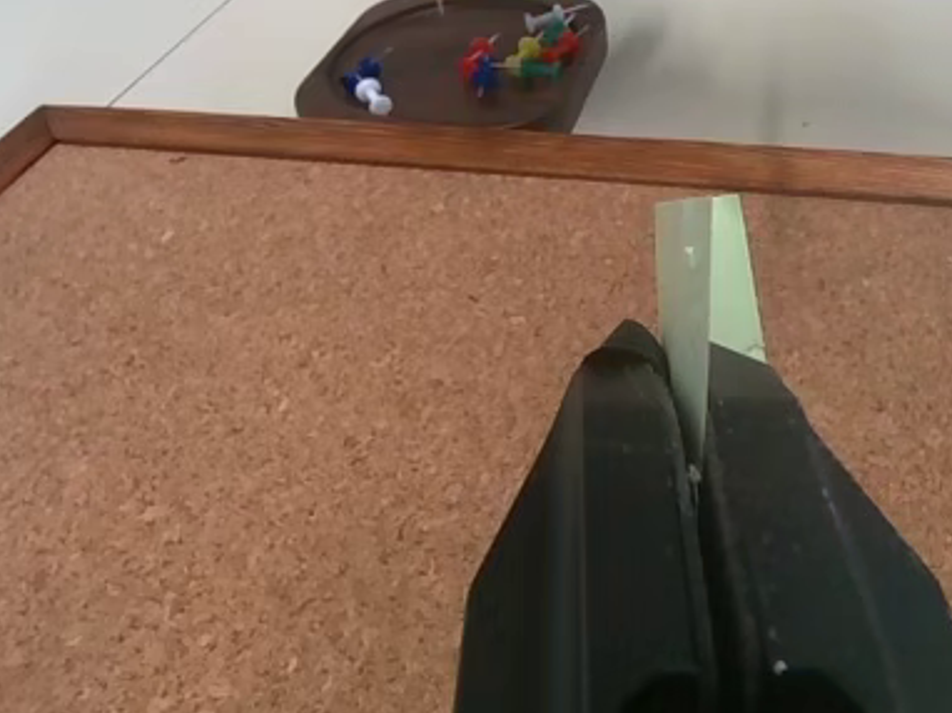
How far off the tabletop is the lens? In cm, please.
15.1

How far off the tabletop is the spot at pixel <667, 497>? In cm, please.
9.7

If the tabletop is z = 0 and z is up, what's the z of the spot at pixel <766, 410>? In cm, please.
9.3

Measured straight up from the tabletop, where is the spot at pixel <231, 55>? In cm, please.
0.0

